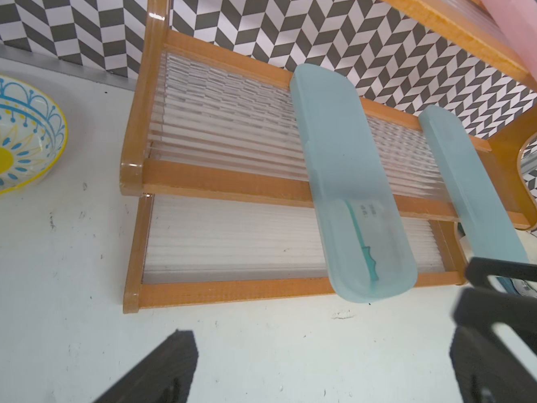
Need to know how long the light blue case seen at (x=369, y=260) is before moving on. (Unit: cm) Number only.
21.1
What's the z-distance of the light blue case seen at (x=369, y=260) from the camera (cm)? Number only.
19.8
